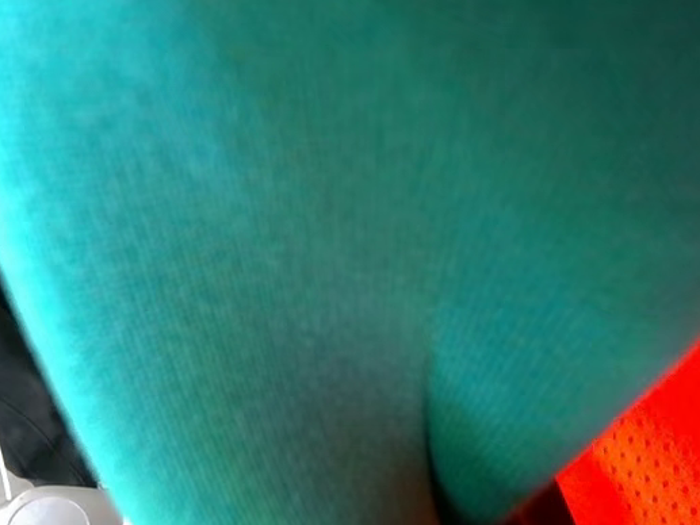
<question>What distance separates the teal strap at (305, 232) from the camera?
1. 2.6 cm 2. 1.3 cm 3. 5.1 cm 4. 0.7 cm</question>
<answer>3</answer>
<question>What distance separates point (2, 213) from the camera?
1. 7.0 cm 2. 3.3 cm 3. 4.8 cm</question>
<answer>3</answer>
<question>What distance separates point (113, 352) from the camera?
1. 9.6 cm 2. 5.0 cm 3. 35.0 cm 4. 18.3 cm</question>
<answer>2</answer>
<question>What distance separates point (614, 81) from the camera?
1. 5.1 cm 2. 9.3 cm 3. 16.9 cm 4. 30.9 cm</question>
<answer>1</answer>
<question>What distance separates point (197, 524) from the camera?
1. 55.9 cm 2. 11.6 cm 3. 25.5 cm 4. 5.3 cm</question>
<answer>4</answer>
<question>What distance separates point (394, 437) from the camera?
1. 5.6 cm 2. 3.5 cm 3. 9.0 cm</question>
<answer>1</answer>
